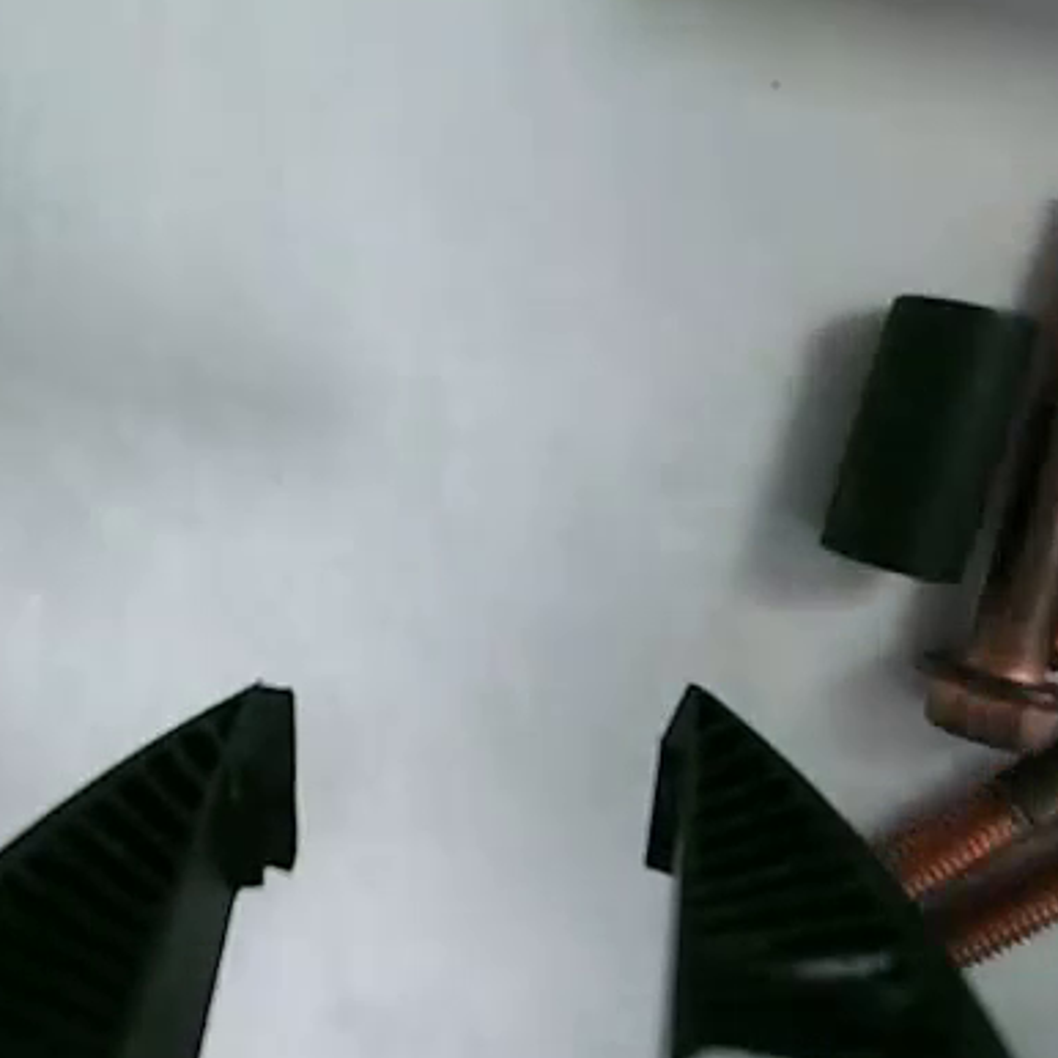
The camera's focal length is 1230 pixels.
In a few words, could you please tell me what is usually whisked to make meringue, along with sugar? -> Egg whites
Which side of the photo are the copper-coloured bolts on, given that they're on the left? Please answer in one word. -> Right
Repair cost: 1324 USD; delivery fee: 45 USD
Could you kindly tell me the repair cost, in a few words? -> 1324 USD
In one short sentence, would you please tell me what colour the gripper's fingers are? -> The gripper's fingers are black.
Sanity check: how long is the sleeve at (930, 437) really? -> 35 millimeters
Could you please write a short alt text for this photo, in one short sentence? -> An open gripper hovers over a pale surface with some metal bolts and a cylinder off to the right.
